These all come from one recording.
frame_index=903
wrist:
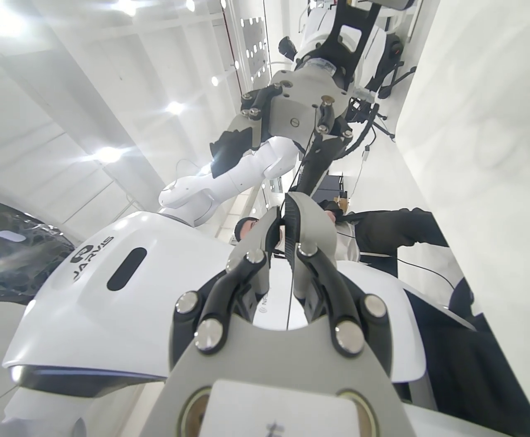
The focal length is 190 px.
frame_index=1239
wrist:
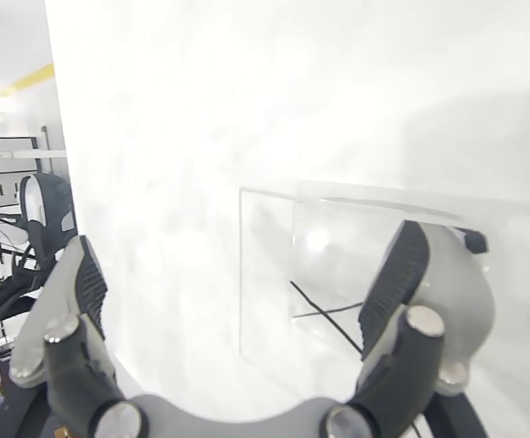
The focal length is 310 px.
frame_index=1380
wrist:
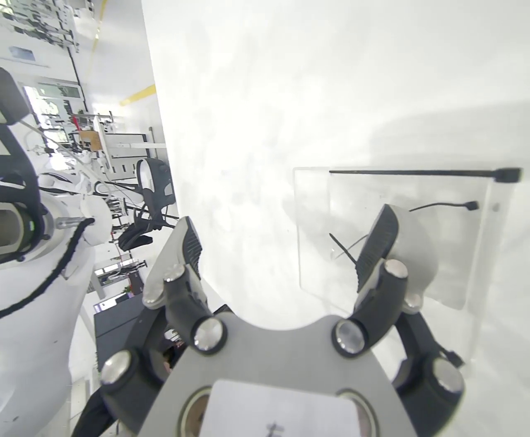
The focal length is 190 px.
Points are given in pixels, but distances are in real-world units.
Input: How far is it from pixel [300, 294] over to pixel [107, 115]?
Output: Approximately 553.2 cm.
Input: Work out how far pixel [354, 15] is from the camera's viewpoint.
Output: Approximately 11.1 cm.
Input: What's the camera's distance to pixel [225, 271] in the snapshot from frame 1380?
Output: Approximately 33.2 cm.
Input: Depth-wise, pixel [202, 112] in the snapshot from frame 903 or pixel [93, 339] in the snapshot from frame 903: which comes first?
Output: Pixel [93, 339] in the snapshot from frame 903.
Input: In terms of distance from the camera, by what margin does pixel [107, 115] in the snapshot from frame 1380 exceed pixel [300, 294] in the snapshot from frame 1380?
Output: Approximately 366.4 cm.
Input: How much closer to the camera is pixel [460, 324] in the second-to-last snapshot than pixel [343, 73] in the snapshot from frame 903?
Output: 10.8 cm.
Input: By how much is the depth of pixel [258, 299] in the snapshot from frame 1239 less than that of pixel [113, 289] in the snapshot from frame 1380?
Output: 398.6 cm.
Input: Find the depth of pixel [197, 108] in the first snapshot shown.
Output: Approximately 461.1 cm.
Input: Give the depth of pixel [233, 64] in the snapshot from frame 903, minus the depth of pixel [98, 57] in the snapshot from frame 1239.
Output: 483.5 cm.
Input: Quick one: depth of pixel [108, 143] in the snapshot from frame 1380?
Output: Approximately 204.8 cm.
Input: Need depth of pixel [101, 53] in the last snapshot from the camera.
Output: Approximately 344.4 cm.
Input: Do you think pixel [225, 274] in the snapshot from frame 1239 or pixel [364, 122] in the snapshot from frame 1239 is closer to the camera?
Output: Pixel [364, 122] in the snapshot from frame 1239.
